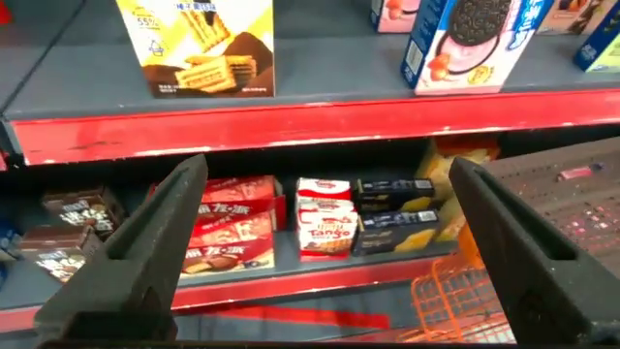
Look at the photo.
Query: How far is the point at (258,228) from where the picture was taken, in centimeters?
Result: 60.1 cm
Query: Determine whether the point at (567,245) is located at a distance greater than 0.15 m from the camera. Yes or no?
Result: No
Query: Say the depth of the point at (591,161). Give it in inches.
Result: 15.0 in
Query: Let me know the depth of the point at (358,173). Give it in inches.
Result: 33.3 in
